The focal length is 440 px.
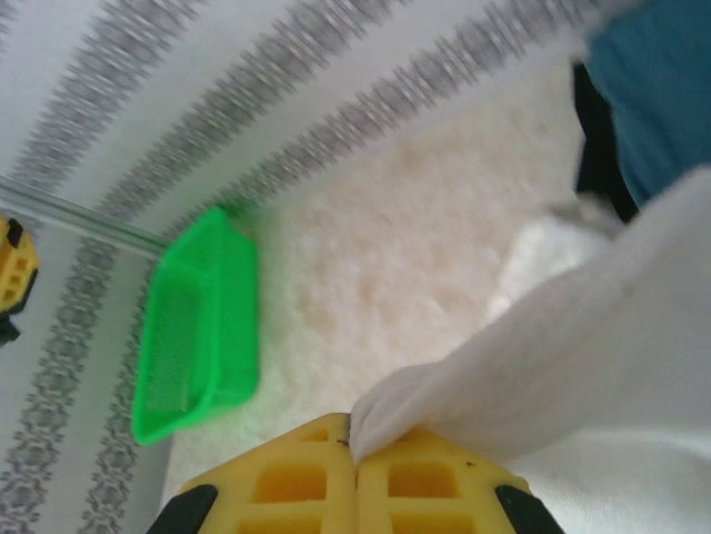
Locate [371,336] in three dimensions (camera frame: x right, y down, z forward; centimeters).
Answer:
(2.0, 8.1, 54.8)

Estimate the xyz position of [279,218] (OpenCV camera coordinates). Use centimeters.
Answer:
(-14.0, -9.7, 80.3)

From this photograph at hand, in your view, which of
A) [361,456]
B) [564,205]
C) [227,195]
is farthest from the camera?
[227,195]

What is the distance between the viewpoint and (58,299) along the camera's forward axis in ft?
2.59

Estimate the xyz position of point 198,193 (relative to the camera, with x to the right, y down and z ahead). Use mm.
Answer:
(-279, -140, 774)

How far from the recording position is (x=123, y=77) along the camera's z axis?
1.770 ft

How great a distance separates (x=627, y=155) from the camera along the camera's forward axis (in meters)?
0.35

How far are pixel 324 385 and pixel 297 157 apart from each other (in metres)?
0.34

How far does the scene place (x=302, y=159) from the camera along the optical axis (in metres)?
0.67

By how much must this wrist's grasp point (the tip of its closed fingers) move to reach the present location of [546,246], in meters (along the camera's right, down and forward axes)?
(0.185, -0.060, 0.332)

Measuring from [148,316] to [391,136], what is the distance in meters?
0.57

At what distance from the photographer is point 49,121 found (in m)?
0.62

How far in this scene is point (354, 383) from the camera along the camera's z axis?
542 mm

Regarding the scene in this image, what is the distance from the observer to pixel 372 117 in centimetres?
58.4

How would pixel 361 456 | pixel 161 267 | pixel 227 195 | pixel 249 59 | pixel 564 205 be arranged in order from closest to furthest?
1. pixel 361 456
2. pixel 564 205
3. pixel 249 59
4. pixel 227 195
5. pixel 161 267

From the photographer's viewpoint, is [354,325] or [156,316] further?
[156,316]

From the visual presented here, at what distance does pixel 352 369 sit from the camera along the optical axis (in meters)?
0.55

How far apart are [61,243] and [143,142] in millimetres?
318

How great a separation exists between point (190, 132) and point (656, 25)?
557 millimetres

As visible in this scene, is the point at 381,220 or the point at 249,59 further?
the point at 381,220

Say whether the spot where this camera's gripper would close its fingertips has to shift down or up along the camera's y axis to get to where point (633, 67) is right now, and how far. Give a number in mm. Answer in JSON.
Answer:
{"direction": "up", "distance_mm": 199}

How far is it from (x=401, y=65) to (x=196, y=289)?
63.1cm

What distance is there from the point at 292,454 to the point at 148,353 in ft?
2.69

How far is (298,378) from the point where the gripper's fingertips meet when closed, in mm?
546

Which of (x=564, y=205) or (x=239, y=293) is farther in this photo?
(x=239, y=293)

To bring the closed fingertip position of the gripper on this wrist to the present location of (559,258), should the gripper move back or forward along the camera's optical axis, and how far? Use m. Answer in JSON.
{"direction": "forward", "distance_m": 0.318}

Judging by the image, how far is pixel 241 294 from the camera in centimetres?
71.7
